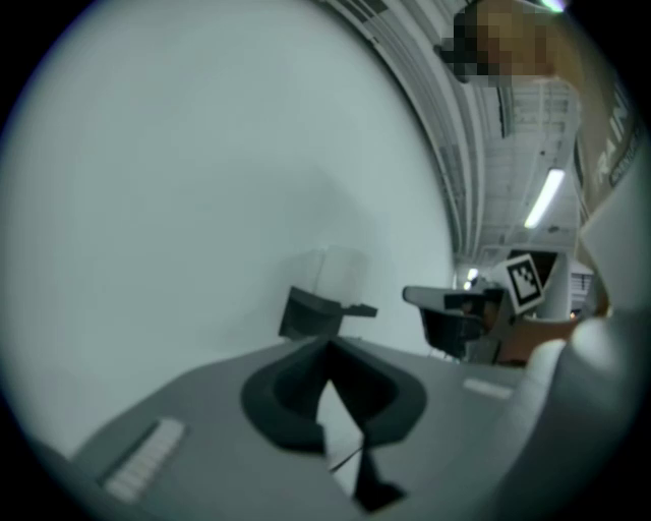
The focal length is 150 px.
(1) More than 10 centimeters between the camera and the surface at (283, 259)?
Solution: yep
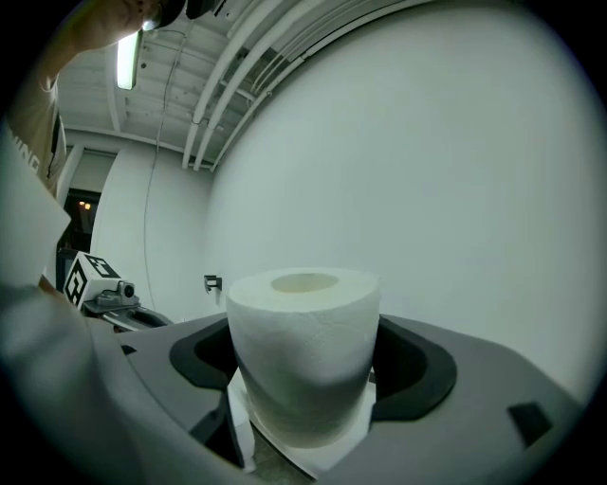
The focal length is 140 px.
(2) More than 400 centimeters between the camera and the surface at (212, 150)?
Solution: nope
